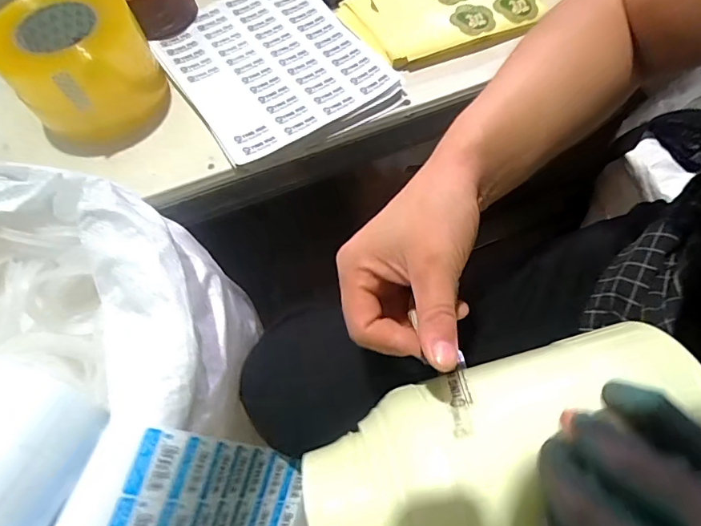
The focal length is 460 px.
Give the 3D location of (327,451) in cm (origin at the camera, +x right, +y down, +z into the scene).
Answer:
(-1.4, 12.3, 30.9)

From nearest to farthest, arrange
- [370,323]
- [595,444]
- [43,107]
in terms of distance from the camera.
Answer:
[595,444], [370,323], [43,107]

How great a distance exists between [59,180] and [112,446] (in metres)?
0.202

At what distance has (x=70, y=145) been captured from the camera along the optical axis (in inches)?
21.32

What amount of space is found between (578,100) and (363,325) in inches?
8.74

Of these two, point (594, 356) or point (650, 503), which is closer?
point (650, 503)

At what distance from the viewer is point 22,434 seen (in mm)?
279

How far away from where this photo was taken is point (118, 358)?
1.047 feet

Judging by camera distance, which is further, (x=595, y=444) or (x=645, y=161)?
(x=645, y=161)

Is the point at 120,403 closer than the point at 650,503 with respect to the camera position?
No

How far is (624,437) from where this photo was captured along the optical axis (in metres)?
0.201

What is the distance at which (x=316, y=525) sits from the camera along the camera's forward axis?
27.1cm

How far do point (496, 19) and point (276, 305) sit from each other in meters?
0.764

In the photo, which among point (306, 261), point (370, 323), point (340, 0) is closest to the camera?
point (370, 323)

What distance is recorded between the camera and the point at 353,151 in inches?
21.51

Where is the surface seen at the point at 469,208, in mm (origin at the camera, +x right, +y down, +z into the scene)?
(70, -32, 265)

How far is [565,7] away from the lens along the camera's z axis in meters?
0.328

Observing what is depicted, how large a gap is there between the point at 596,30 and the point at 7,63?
1.712ft

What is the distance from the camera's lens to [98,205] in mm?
344

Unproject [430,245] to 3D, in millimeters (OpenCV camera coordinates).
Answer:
(46, -10, 260)

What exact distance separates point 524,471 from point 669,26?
320 millimetres

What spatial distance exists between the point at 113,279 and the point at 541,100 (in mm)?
321

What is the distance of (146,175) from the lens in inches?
20.97
